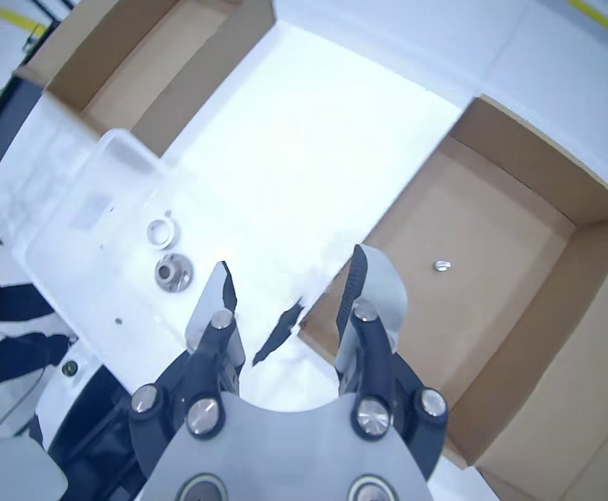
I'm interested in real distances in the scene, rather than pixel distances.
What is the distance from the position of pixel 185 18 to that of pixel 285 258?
488mm

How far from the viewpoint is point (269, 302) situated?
308 millimetres

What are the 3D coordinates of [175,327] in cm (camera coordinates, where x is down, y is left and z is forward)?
(10.2, 16.1, 32.0)

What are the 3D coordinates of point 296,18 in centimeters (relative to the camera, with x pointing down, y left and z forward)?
(-39.9, -0.9, 35.4)

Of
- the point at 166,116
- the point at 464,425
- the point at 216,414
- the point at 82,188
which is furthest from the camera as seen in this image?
the point at 166,116

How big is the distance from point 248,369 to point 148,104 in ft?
1.504

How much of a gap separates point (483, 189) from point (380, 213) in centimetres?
13.4

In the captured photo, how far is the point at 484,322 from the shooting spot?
0.870 feet

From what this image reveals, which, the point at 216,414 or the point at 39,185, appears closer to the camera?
the point at 216,414

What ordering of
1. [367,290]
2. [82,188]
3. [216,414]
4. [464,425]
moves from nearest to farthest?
[216,414] → [367,290] → [464,425] → [82,188]

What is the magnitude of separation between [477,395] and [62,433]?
95.6 centimetres

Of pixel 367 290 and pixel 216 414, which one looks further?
pixel 367 290

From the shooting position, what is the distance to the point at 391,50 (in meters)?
0.326

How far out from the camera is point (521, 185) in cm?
26.5

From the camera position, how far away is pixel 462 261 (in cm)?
27.4

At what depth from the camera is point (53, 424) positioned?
0.594 m

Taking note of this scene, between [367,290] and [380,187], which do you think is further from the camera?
[380,187]

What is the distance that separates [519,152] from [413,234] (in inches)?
5.83

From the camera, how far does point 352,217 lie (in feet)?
1.009

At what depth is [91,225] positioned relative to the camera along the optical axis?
0.309m

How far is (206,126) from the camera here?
35.4cm

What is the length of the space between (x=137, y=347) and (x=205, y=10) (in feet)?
1.921

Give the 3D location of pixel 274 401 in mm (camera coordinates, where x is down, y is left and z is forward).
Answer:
(187, 22, 292)
